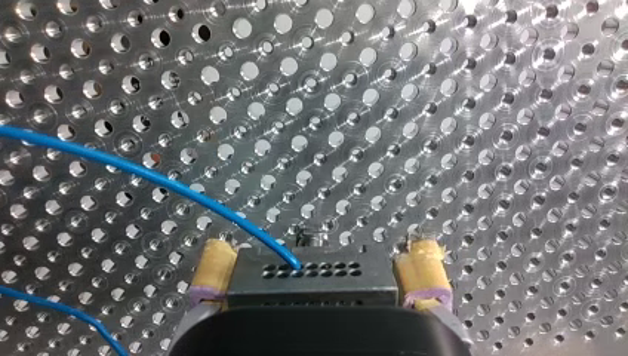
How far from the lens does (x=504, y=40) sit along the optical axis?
0.729ft

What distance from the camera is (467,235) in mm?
260

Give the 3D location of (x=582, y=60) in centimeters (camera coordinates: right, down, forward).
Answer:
(13.5, -6.6, 22.6)

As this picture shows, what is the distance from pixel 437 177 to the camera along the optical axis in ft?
0.811

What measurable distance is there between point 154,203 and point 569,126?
0.229 m

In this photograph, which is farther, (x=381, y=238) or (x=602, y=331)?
(x=602, y=331)

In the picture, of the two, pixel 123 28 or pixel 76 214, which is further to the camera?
pixel 76 214

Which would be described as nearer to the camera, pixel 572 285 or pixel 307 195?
pixel 307 195

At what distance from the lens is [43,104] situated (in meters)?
0.228

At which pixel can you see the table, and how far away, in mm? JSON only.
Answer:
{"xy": [458, 111], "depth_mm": 234}

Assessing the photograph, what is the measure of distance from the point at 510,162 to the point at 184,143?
17.7cm

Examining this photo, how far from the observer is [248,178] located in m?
0.245

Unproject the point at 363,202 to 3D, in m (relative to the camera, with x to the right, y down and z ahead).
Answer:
(0.027, 0.007, 0.251)

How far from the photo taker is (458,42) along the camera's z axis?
22.2 centimetres

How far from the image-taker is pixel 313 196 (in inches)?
9.82

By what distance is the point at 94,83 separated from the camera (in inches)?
8.94

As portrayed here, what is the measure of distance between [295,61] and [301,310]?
155 millimetres

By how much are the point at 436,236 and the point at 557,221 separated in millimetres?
70
